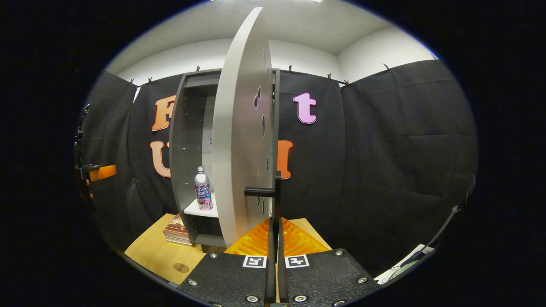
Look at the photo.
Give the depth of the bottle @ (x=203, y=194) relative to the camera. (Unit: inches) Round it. About 18 inches from the camera.
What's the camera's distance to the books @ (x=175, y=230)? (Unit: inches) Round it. Somewhere near 19 inches.
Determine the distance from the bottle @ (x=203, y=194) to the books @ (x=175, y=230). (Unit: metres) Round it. Just about 0.39 metres.
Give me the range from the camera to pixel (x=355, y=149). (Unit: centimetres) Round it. Its depth is about 94 centimetres.
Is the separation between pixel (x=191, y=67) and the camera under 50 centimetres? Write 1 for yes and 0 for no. 0
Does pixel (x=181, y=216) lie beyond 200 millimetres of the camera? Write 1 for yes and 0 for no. 1
